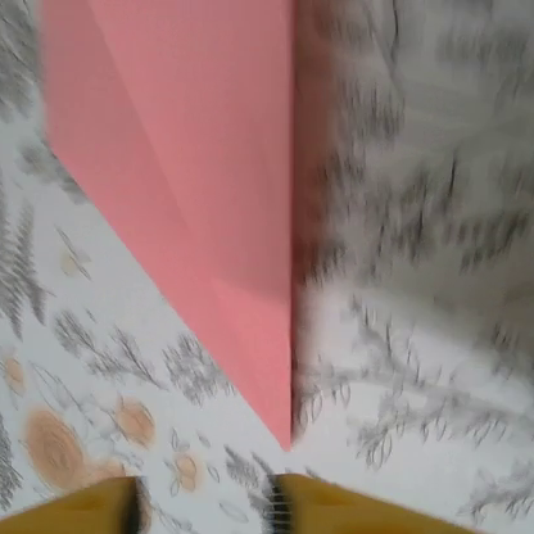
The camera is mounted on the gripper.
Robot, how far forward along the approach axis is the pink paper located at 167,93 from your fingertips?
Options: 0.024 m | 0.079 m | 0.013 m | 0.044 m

0.079 m

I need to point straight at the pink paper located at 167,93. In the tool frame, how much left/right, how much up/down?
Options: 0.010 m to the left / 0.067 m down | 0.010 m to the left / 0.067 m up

0.010 m to the left / 0.067 m up

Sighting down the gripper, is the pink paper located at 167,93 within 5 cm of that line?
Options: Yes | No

No

